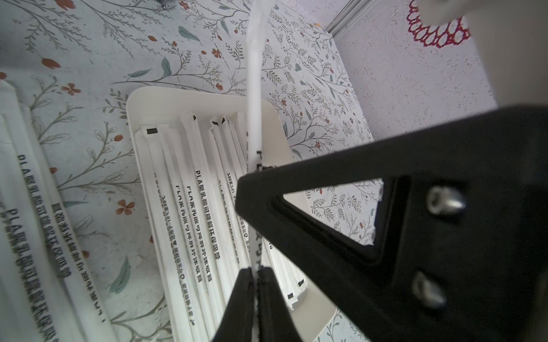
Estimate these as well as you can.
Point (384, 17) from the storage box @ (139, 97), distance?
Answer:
approx 71.0 centimetres
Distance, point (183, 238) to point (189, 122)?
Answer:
About 11.9 centimetres apart.
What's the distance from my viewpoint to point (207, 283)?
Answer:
The camera is 17.4 centimetres from point (207, 283).
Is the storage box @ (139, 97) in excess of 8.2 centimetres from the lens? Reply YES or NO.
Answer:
YES.
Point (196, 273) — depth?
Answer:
Looks like 17.0 centimetres.
